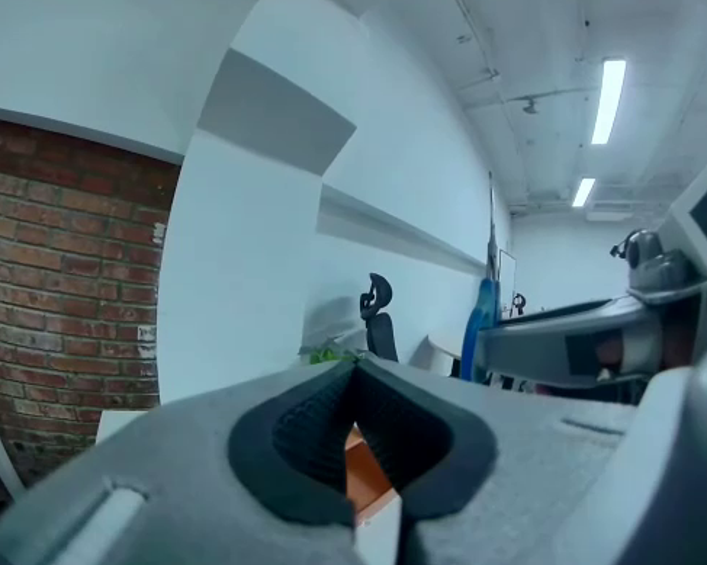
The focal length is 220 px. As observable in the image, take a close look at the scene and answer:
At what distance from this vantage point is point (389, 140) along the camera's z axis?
957 mm

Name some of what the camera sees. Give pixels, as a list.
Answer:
- container (365, 465)

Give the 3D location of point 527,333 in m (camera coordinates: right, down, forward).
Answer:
(0.091, 0.029, 0.097)

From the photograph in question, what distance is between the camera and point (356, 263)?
1115 mm

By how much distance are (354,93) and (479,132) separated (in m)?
2.474

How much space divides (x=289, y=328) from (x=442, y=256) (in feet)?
5.116

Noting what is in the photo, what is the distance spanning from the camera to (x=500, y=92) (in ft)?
4.565

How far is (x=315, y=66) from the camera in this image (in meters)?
0.423

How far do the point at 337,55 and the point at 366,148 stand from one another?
416 millimetres

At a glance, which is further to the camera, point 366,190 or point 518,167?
point 518,167

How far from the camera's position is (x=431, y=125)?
4.180 ft

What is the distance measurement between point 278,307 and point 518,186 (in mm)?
4309

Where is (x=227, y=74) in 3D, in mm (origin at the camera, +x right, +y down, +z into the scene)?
(-291, -458, 326)

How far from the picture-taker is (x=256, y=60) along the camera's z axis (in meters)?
0.319

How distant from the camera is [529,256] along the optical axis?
3.957m

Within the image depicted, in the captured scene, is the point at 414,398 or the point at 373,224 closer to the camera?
the point at 414,398

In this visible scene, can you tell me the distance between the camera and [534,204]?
3480 mm

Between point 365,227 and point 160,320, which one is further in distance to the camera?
point 365,227
